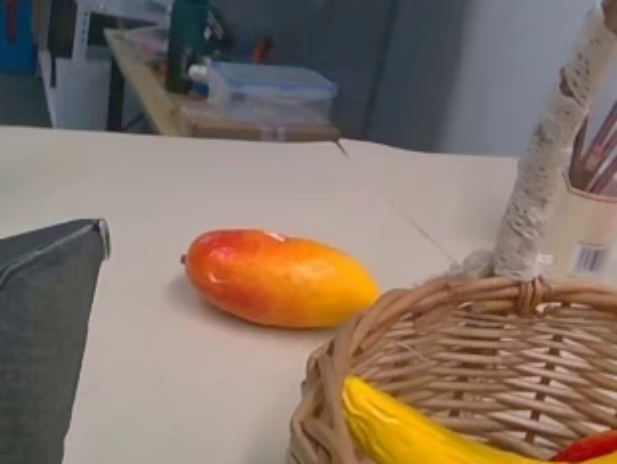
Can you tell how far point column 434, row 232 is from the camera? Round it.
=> Roughly 0.61 meters.
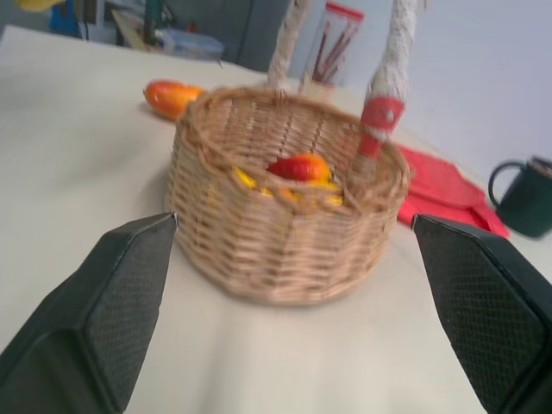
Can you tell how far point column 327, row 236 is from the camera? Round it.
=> Roughly 0.21 meters.
